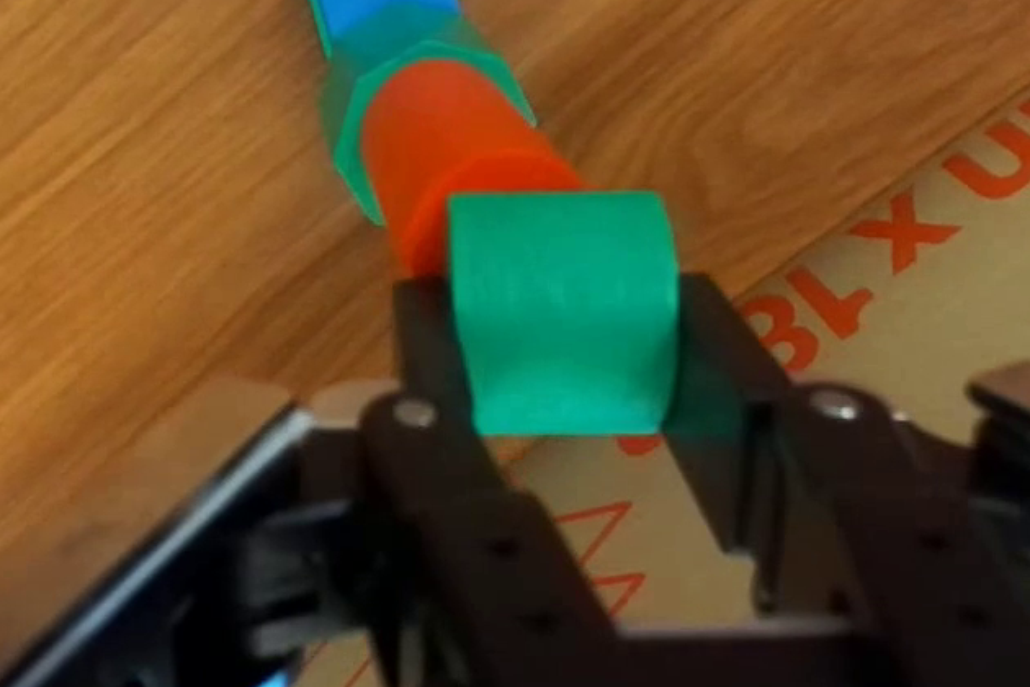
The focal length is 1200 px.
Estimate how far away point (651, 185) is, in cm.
33.0
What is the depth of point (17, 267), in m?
0.32
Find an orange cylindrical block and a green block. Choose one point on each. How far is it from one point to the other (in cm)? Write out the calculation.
Orange cylindrical block: pixel (450, 144), depth ≈ 19.3 cm
Green block: pixel (558, 259), depth ≈ 15.8 cm
Offset across the image ≈ 2.1 cm
Depth offset = 19.3 - 15.8 = 3.5 cm
Straight-line distance = √(offset across the image² + depth offset²) = √(2.1² + 3.5²) = 4.1 cm
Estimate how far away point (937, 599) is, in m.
0.09
